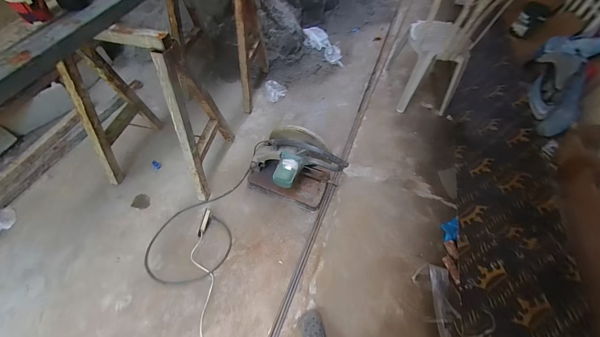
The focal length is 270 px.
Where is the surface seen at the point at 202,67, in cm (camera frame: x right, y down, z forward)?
(-75.1, -78.2, 208.5)

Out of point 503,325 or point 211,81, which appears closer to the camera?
point 503,325

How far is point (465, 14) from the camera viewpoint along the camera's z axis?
144.9 cm

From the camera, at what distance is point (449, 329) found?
1.192 metres

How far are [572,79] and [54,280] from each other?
9.286 feet

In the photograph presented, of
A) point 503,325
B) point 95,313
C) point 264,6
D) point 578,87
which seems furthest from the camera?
point 264,6

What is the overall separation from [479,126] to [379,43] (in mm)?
1179

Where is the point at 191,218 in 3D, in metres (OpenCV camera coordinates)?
(-0.571, 0.265, 1.415)

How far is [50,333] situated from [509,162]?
7.915 feet

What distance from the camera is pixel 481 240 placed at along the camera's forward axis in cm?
129.1

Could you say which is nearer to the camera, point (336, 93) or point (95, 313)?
point (95, 313)

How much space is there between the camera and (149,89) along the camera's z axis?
199.2 cm

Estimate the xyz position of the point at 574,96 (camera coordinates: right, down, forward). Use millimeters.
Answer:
(1469, -386, 1441)

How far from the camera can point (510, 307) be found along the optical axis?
3.572 feet

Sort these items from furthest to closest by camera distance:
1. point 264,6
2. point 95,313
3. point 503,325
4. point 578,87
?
1. point 264,6
2. point 578,87
3. point 95,313
4. point 503,325

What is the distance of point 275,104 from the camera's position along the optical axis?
1.960 meters

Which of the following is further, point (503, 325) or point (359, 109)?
point (359, 109)

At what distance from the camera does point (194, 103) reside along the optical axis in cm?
149.8

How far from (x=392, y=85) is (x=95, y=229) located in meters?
2.161

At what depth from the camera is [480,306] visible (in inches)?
44.66

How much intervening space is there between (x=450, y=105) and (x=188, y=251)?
193.0cm

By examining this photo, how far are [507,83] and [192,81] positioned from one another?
193.3 centimetres

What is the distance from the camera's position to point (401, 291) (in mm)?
1279
